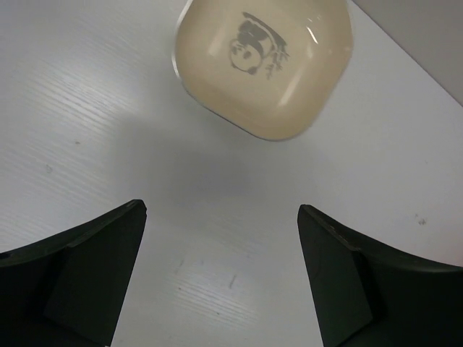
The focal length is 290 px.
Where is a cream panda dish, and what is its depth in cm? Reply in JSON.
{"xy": [262, 63], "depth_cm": 26.7}
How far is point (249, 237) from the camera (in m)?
0.310
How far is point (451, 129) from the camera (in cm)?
34.7
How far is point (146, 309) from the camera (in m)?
0.298
